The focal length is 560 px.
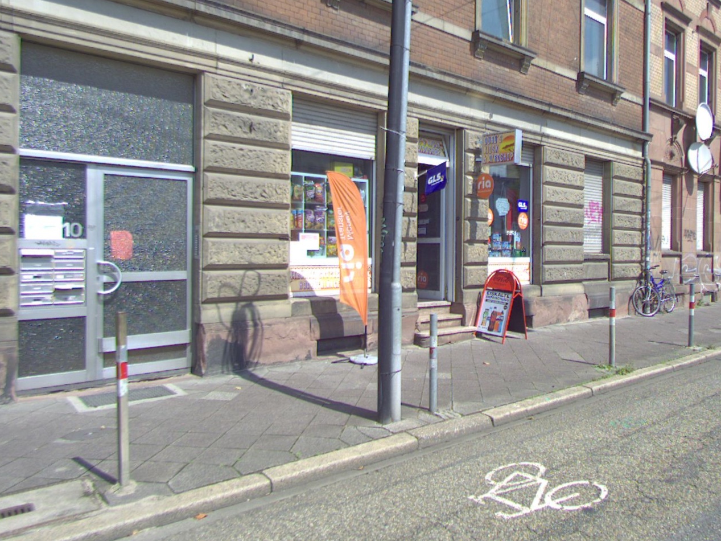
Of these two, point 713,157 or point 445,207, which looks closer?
point 445,207

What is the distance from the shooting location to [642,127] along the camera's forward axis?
39.9 feet

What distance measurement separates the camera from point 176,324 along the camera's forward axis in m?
6.61

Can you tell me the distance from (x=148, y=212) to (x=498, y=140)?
5288 mm

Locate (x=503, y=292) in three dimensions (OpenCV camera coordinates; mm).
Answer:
(2300, 343, 8941)

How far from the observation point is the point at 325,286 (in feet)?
25.8

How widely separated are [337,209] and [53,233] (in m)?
3.07

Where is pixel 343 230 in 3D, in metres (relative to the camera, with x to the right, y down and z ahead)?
(-0.20, -0.48, 7.08)

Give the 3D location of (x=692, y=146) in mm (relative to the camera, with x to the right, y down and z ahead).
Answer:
(8646, -3088, 13954)

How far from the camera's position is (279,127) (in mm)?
7003

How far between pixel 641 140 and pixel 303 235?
9.09 meters

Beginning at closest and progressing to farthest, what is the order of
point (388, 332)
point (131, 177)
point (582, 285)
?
point (131, 177) < point (388, 332) < point (582, 285)

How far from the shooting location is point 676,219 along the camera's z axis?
1412 cm

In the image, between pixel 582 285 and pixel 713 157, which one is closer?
pixel 582 285

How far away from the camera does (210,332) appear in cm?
655

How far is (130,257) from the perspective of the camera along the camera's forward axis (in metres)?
6.31

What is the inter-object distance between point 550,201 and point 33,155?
825 cm

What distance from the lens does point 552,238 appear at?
10.5 m

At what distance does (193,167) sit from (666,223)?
39.8 ft

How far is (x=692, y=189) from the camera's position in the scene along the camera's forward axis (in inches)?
561

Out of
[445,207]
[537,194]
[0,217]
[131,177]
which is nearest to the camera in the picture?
[0,217]

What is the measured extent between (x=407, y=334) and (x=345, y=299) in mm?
1517

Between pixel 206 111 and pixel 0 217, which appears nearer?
pixel 0 217
